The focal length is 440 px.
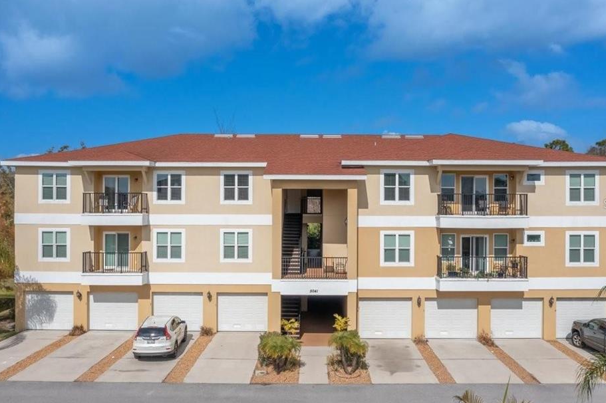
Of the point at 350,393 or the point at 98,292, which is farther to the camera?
the point at 98,292

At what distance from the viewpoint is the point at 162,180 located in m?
20.0

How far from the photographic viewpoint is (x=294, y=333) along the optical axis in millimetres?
18726

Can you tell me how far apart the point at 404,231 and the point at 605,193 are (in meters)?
9.01

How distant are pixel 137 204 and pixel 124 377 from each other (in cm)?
754

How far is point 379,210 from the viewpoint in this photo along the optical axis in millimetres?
19169

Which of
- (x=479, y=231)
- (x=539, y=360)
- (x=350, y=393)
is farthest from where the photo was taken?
(x=479, y=231)

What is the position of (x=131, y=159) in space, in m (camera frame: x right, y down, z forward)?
(-7.25, -1.76, 18.95)

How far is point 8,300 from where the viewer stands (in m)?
24.7

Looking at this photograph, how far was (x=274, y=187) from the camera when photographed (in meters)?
18.3

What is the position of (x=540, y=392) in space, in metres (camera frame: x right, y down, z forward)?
(7.48, 6.02, 13.66)

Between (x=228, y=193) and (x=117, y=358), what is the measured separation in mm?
7894

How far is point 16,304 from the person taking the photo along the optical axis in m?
20.1

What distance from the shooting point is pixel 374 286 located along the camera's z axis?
19112mm

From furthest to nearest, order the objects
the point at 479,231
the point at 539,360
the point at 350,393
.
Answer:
the point at 479,231
the point at 539,360
the point at 350,393

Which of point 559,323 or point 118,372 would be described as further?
point 559,323

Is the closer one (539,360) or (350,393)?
(350,393)

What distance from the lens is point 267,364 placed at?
15.7 m

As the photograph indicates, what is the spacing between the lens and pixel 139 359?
16668mm

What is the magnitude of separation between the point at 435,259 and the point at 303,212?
6.80 metres

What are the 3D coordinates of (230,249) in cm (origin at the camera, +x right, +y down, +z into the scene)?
(-323, 215, 1985)

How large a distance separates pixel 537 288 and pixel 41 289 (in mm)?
21984

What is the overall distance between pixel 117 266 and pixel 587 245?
68.4ft
